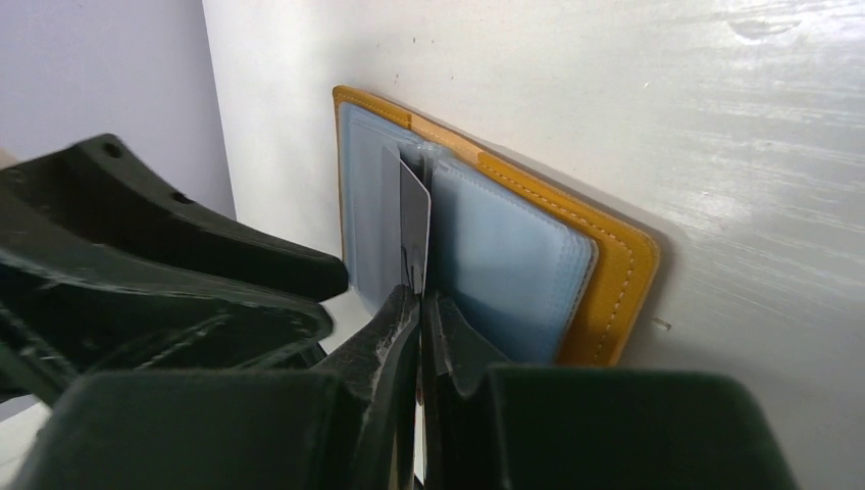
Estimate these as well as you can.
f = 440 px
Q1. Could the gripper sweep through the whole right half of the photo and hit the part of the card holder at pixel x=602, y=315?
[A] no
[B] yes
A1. B

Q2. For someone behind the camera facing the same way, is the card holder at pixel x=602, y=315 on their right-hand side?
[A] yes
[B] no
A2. A

